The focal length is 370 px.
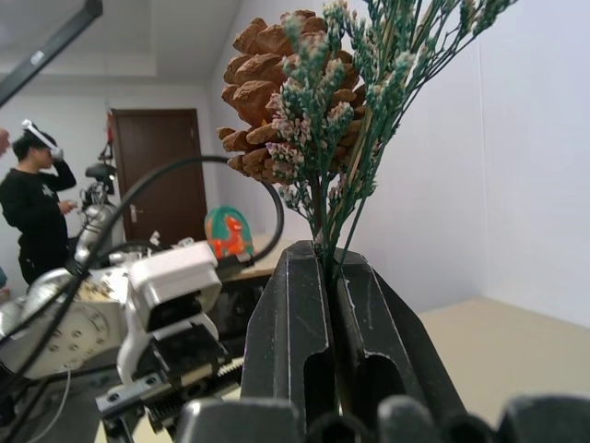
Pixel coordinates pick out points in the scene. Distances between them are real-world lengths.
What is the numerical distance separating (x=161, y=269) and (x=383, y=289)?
148mm

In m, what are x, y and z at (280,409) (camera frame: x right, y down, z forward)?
(-0.001, 0.024, 0.045)

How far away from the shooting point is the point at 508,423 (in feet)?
0.15

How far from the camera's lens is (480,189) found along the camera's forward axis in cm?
77.1

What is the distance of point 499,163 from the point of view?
2.389 feet

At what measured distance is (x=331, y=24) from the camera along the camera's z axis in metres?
0.08

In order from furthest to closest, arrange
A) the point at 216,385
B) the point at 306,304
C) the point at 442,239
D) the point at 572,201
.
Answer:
the point at 442,239
the point at 572,201
the point at 216,385
the point at 306,304

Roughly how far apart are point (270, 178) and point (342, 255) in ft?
0.10

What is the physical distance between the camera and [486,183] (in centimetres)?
75.7

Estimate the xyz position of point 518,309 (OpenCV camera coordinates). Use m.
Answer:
(0.469, 0.182, 0.740)

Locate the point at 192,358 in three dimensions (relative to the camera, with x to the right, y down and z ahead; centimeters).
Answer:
(-5.4, 7.5, 19.8)

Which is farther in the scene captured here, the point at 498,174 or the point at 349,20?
the point at 498,174

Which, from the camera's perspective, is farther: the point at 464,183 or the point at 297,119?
the point at 464,183

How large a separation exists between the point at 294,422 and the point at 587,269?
2.473ft

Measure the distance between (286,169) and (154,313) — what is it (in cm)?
14.2

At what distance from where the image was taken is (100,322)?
0.27 m

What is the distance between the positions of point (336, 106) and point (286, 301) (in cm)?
4.4

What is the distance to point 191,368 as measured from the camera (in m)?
0.19

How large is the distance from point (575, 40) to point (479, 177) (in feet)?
0.92

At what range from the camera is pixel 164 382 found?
20.7 cm

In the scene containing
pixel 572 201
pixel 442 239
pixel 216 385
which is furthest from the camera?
pixel 442 239

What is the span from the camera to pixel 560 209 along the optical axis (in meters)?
0.64

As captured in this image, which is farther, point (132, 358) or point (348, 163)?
point (132, 358)
